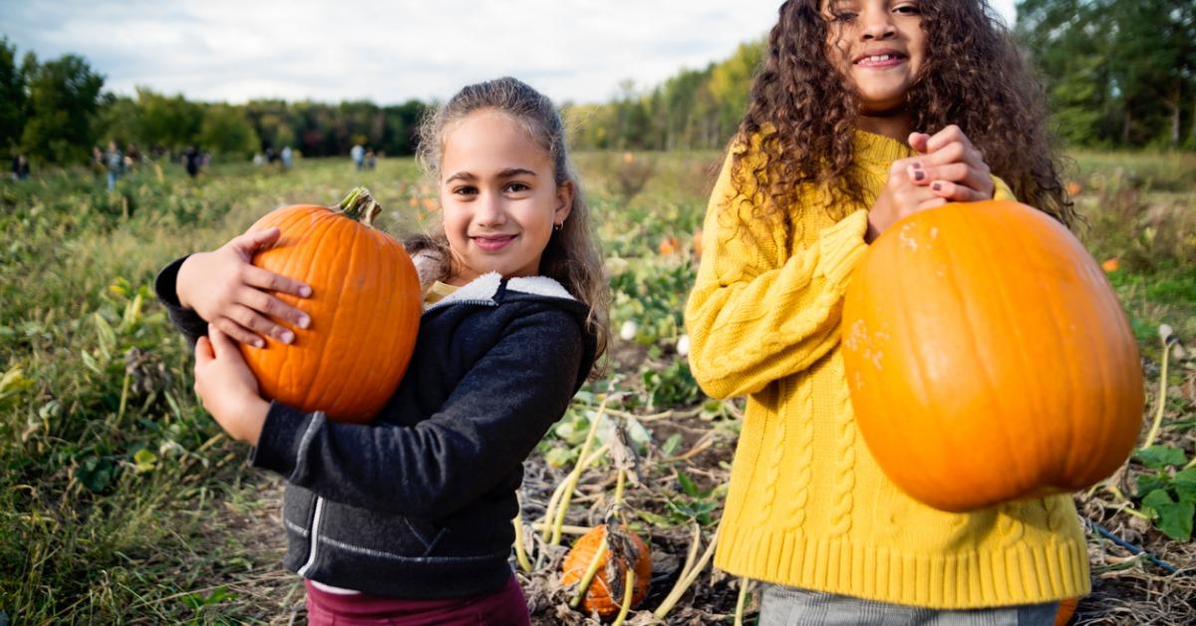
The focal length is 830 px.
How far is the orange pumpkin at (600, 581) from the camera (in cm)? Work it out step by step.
Endpoints: (605, 525), (605, 619)
Actual span ~ 27.8 cm
Span in the image = 619 - 525 = 94 px
Depth = focal length * actual span / span in the image = 830 * 27.8 / 94 = 245.5 cm
